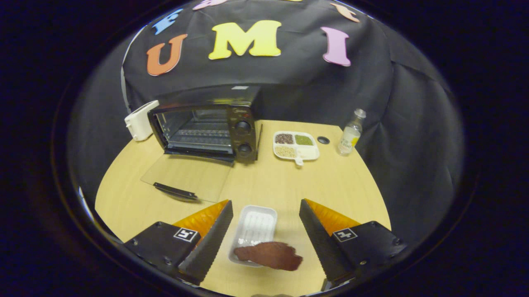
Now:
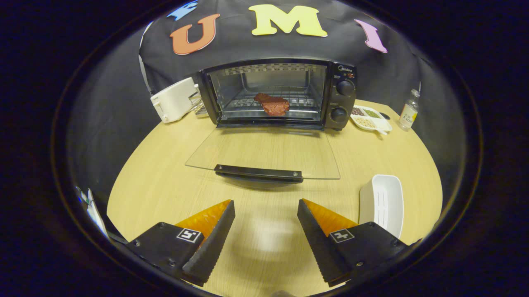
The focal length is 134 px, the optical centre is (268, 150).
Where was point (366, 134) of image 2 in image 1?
[283, 163]
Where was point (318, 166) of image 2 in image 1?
[218, 191]
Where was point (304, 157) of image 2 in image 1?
[212, 183]
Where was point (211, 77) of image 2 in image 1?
[157, 116]
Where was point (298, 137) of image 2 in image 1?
[215, 166]
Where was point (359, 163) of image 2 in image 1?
[256, 192]
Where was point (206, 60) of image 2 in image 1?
[170, 83]
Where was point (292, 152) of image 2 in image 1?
[205, 178]
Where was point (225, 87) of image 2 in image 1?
[171, 121]
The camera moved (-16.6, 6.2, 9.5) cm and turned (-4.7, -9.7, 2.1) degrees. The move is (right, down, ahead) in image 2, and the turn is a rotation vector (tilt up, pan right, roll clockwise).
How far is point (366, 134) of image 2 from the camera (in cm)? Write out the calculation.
Same point in image 1: (283, 163)
Lens distortion: too large to triangulate
Depth by eye: about 31.0 cm
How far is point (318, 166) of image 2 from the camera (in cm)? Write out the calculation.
Same point in image 1: (218, 191)
Lens distortion: too large to triangulate
Depth by eye: about 24.2 cm
